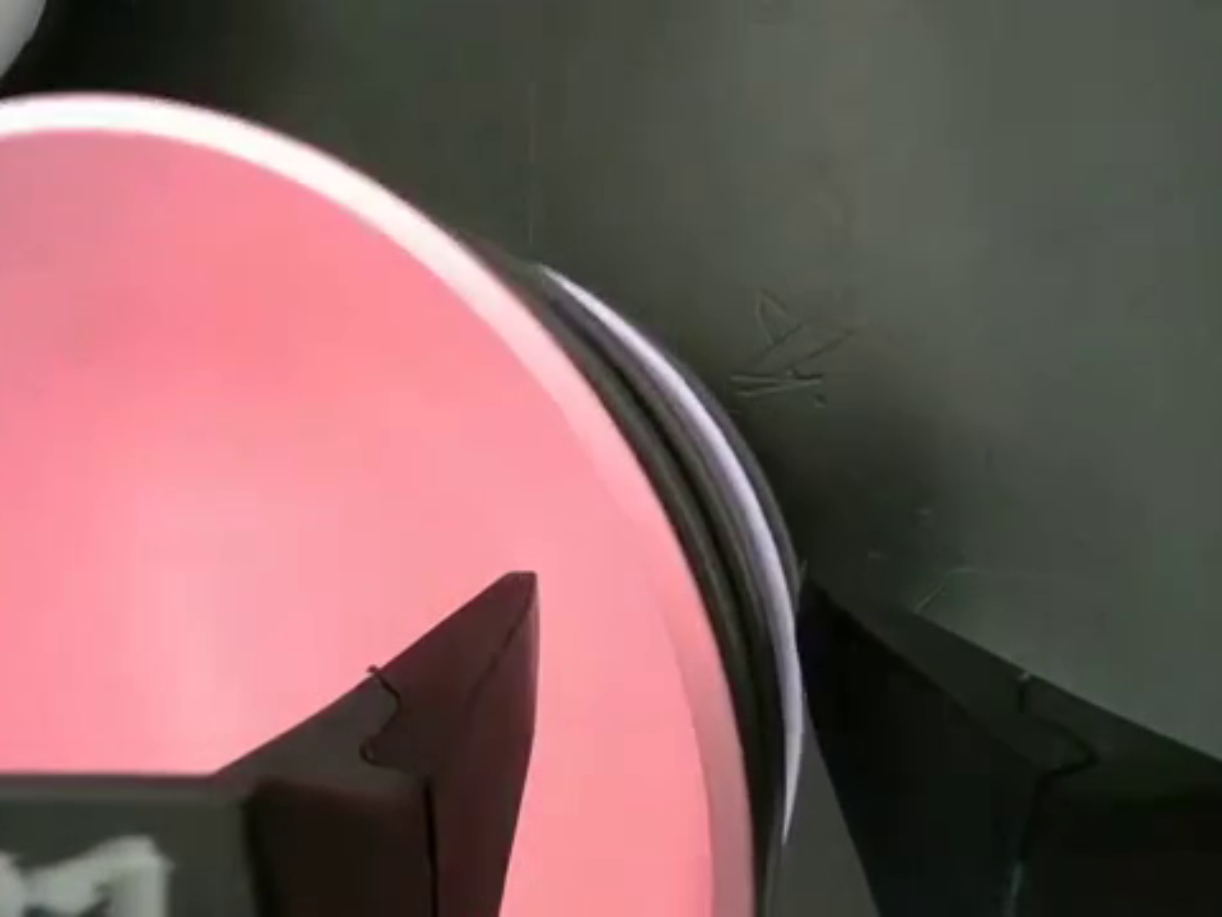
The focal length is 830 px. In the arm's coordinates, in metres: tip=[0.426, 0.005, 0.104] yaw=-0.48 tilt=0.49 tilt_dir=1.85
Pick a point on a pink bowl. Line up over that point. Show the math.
Pink bowl: at (110, 411)
Spot straight below the gripper: (770, 529)
Gap right in the image ≈ -0.098 m
Gap up in the image ≈ 0.027 m
Image right, in the arm's axes = (cos(yaw), sin(yaw)) = (cos(-0.48), sin(-0.48)) = (0.887, -0.462)
Image up, in the arm's axes = (-sin(yaw), cos(yaw)) = (0.462, 0.887)
Move = gap right × image right + gap up × image up = -0.098 × (0.887, -0.462) + 0.027 × (0.462, 0.887) = (-0.074, 0.069) m
Target = tip + move = (0.426, 0.005) + (-0.074, 0.069) = (0.352, 0.074) m
Length of the move = √((-0.074)² + 0.069²) = 0.101 m
Lined up already (within 0.02 m)? 0.101 ≥ 0.02, so no
